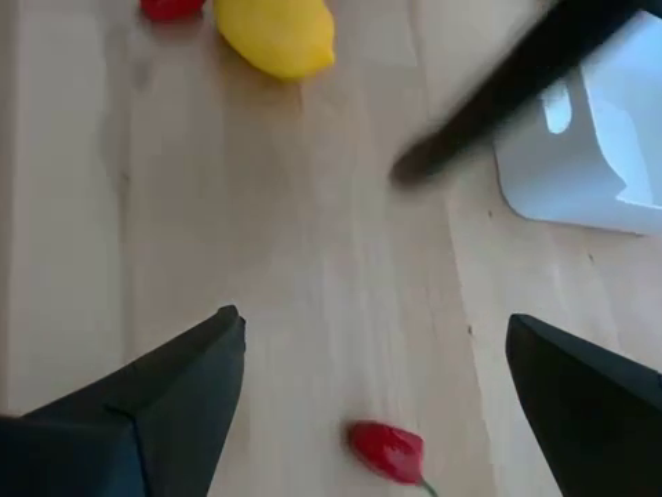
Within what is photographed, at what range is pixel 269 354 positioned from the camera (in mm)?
219

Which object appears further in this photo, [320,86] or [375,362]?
[320,86]

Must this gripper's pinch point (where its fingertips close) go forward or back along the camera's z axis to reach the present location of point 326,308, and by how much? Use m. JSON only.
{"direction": "forward", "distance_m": 0.128}

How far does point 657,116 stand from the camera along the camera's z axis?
1.271ft

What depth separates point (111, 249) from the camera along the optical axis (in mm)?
202

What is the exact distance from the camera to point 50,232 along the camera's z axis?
0.637 feet

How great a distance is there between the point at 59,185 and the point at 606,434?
217mm

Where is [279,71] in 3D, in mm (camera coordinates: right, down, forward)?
(-29, -98, 249)

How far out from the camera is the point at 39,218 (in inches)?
7.62

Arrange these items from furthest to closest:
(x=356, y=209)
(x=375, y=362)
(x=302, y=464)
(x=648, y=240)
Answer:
(x=648, y=240)
(x=356, y=209)
(x=375, y=362)
(x=302, y=464)

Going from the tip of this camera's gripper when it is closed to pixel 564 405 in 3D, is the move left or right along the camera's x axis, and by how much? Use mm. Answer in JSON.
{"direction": "right", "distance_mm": 31}

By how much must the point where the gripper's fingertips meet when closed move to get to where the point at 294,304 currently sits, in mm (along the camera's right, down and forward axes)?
(-32, 10, 122)

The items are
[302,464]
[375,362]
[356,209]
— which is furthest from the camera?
[356,209]

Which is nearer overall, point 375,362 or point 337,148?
point 375,362

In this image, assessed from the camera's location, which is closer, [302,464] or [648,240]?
[302,464]

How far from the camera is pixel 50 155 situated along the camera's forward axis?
20.2 cm

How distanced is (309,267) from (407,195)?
83 millimetres

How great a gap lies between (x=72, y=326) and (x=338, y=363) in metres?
0.123

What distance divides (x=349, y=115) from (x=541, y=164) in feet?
0.410

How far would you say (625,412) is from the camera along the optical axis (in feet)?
0.225

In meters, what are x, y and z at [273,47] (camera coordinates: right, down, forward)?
(-0.030, -0.106, 0.238)

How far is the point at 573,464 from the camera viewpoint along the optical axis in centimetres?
8.1

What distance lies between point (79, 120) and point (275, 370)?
149 mm

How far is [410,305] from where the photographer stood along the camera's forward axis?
0.259 metres

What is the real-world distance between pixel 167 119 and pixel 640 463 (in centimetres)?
22.9

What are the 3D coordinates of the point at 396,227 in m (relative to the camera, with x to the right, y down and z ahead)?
(0.039, -0.013, 0.269)

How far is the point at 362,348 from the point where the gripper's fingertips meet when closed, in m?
0.135
